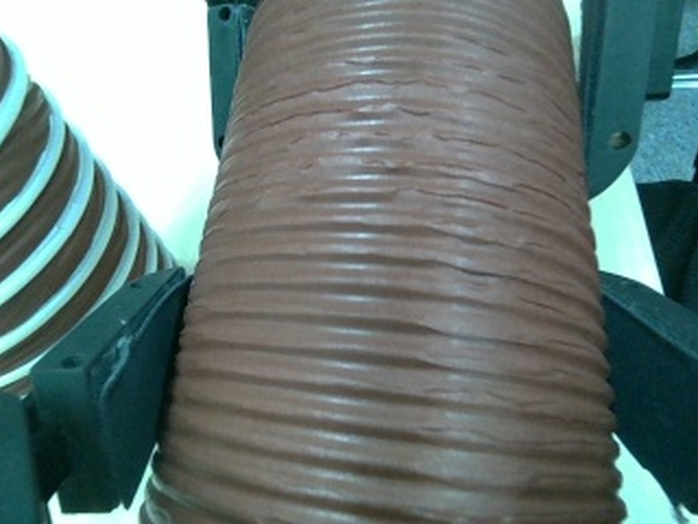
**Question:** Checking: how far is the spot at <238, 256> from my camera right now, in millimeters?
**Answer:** 67 mm

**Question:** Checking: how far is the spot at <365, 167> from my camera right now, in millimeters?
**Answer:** 62 mm

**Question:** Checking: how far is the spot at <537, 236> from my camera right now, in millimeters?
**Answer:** 63 mm

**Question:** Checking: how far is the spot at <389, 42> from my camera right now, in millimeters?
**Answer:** 68 mm

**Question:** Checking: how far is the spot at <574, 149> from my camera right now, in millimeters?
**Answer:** 81 mm

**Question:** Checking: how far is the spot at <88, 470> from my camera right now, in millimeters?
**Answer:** 64 mm

